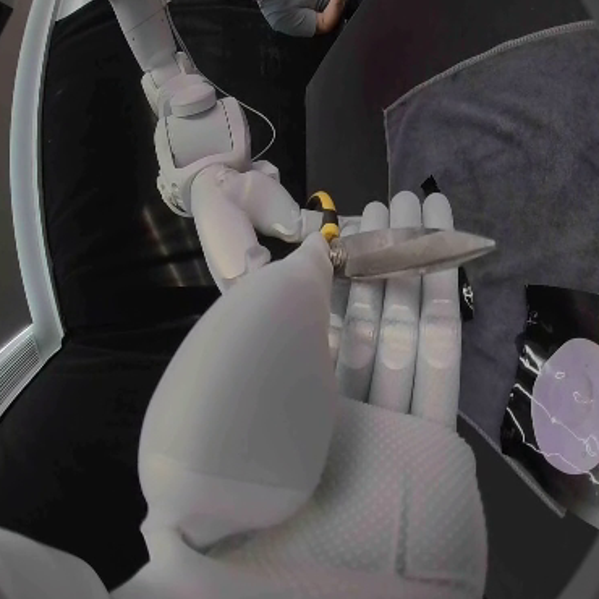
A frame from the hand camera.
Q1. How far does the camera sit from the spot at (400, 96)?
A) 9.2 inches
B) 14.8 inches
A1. A

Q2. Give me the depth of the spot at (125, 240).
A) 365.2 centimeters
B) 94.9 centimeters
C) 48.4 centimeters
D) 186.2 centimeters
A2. B

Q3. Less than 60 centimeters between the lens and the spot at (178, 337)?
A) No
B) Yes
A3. A

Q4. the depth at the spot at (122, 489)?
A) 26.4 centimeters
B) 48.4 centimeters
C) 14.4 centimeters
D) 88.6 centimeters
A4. B

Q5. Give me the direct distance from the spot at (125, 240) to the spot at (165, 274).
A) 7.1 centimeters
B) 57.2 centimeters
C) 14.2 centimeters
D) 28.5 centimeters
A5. D

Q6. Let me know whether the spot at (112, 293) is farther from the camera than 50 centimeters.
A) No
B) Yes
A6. B

